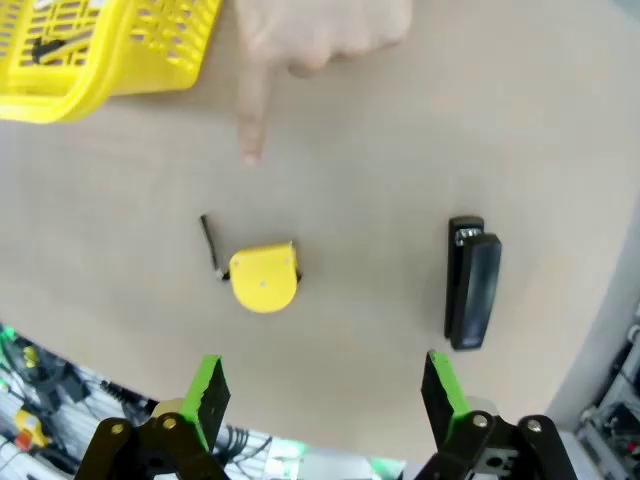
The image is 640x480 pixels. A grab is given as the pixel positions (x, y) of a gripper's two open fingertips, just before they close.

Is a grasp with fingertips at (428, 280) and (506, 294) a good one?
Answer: Yes

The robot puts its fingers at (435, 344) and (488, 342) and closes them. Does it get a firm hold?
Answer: No

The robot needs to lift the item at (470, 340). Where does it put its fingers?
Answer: [[436, 292], [501, 284]]

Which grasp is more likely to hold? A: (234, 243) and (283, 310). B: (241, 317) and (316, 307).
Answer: A

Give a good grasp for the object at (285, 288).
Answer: [[226, 280], [311, 269]]

